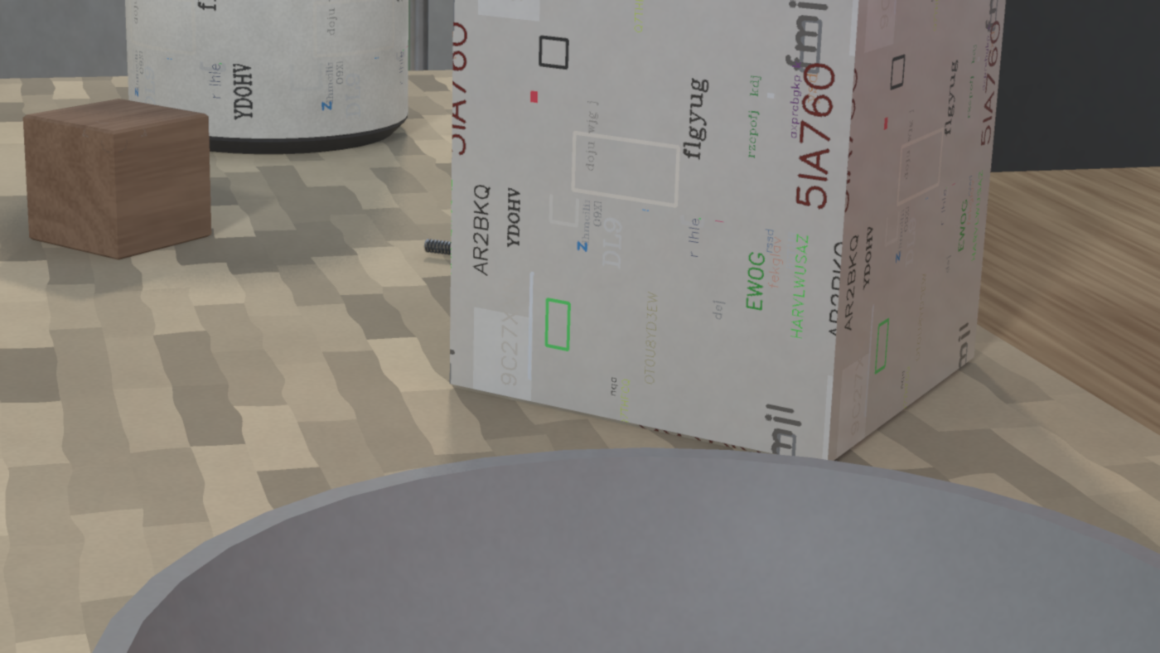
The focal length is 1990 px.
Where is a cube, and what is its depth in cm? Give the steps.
Pixel: (118, 177)
Endpoints: (26, 182), (209, 176)
Size in the image = sqrt((209 - 26)^2 + (182 - 176)^2) = 183 px
Physical size ≈ 3.7 cm
Distance from the camera = focal length * physical size / size in the image = 1990 * 3.7 / 183 = 40.2 cm
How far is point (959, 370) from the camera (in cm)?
34.9
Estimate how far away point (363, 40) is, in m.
0.51
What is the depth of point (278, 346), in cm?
35.1
